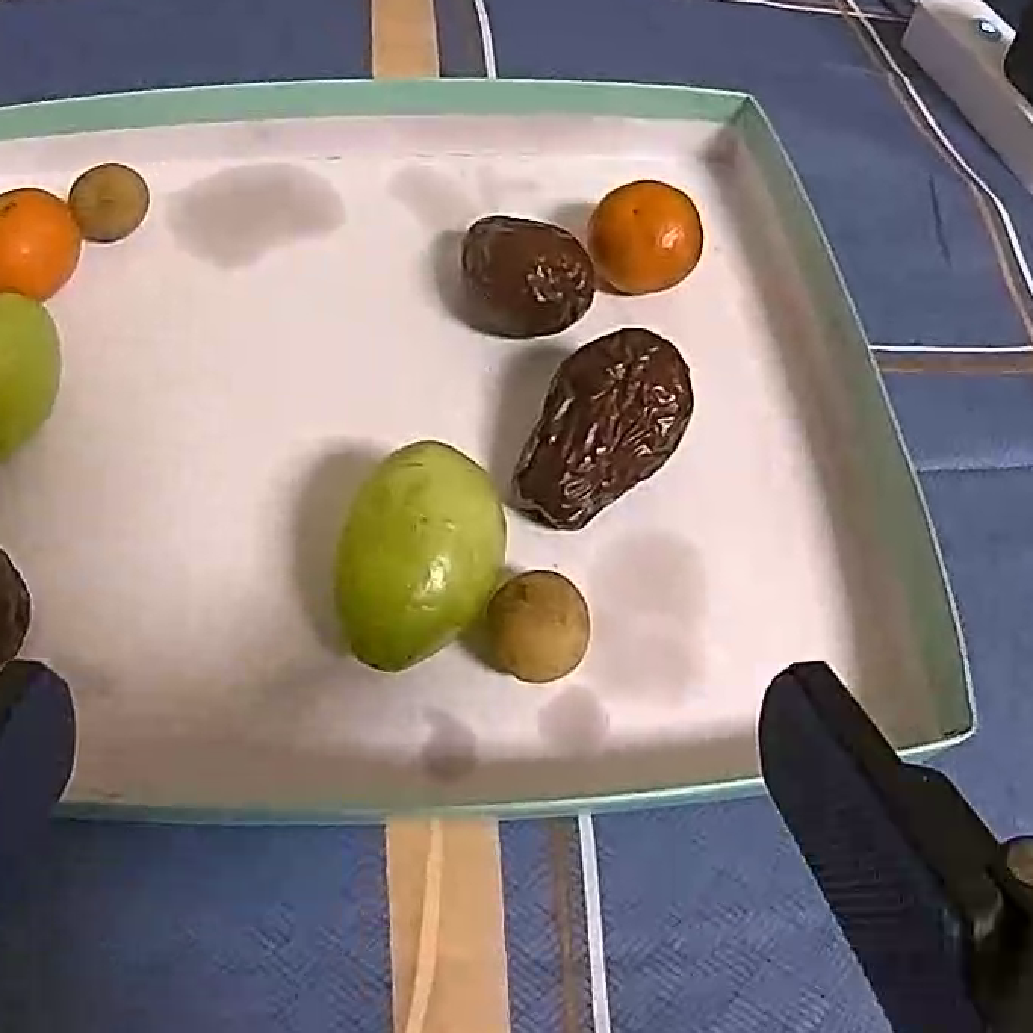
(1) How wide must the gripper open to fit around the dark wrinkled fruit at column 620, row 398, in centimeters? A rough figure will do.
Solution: 3 cm
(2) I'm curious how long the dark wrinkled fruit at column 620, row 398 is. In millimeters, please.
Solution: 56 mm
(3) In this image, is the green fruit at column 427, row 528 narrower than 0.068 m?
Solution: yes
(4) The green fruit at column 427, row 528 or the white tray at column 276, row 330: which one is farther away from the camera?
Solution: the white tray
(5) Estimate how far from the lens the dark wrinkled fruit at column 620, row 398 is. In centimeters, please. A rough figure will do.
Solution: 23 cm
